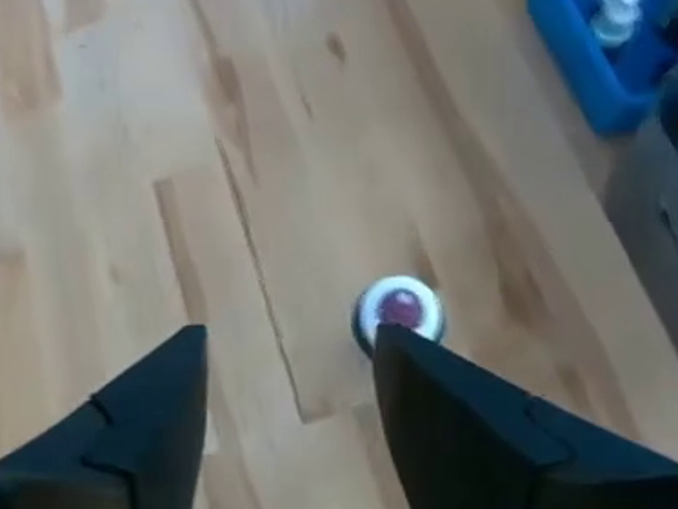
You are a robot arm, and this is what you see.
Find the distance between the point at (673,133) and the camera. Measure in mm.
272 mm or so.
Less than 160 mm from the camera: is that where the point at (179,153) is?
No.
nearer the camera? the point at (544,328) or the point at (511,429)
Should be the point at (511,429).
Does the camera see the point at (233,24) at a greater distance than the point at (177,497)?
Yes.
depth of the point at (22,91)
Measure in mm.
I'd estimate 361 mm.
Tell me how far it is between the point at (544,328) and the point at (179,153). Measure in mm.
Close to 218 mm.
